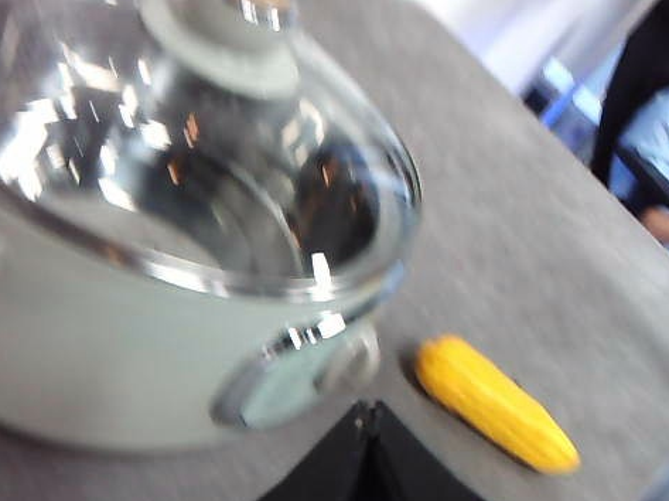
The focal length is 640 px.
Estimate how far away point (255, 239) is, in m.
0.413
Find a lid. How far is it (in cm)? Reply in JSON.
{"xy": [70, 115], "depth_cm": 34.2}
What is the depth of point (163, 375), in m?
0.244
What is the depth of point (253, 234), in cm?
41.4
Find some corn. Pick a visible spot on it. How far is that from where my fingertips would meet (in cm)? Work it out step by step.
Where the fingertips would meet: at (373, 448), depth ≈ 12.3 cm
Corn: at (457, 374), depth ≈ 43.9 cm
Ahead = object depth - fingertip depth = 43.9 - 12.3 = 31.6 cm
Right of the fingertips ≈ 6.0 cm
Down from the fingertips ≈ 2.6 cm
Distance = √(ahead² + right² + down²) = √(31.6² + 6.0² + 2.6²) = 32.3 cm
